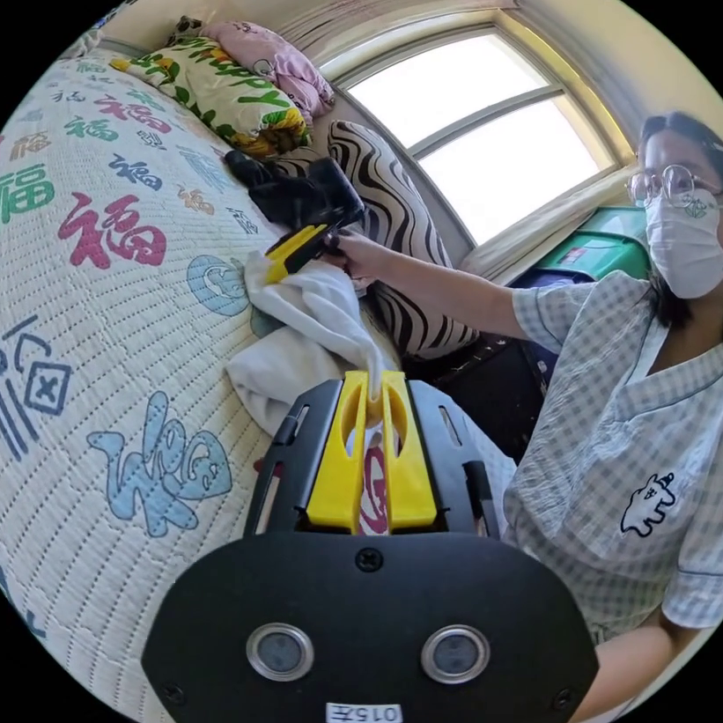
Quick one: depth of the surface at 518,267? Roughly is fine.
1020 millimetres
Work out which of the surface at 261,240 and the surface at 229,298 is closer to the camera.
the surface at 229,298
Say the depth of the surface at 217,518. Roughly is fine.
130 millimetres
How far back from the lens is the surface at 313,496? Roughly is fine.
66 millimetres
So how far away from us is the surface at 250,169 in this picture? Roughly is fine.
492 millimetres
